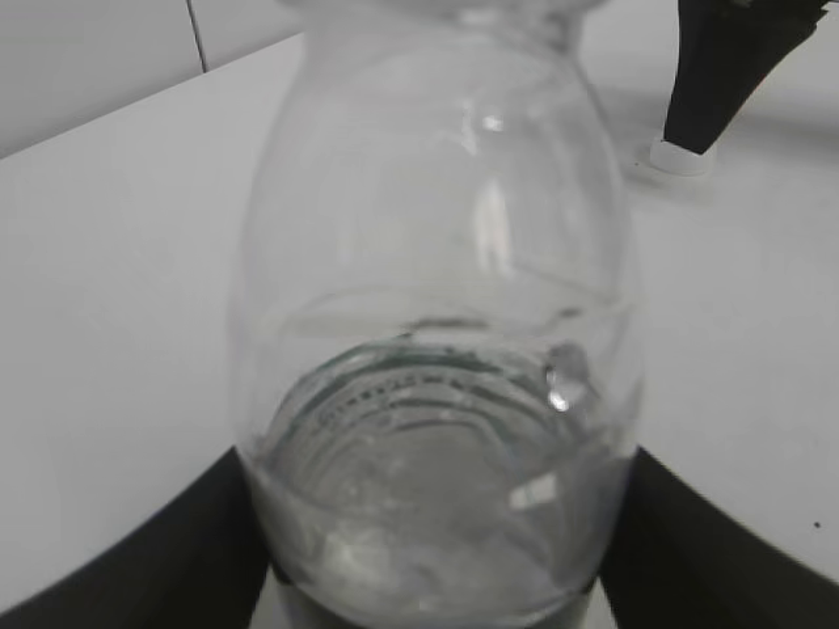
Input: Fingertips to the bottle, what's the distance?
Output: 0.119 meters
